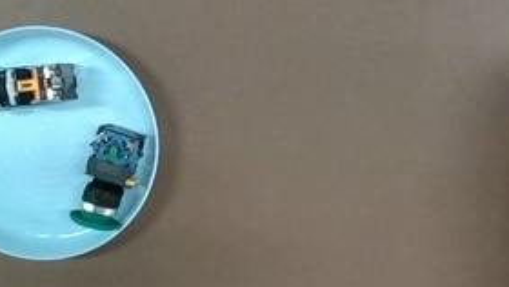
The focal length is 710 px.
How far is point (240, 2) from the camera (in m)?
0.561
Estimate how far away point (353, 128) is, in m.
0.569
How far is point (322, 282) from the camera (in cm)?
57.8
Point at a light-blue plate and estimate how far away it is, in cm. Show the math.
Position in the image: (6, 169)
Edges: (40, 26), (40, 258)
Size in pixels = 258 − 26 = 232 px
Physical size ≈ 18.5 cm
Distance from the camera = focal length × physical size ÷ size in pixels = 710 × 18.5 ÷ 232 = 56.6 cm
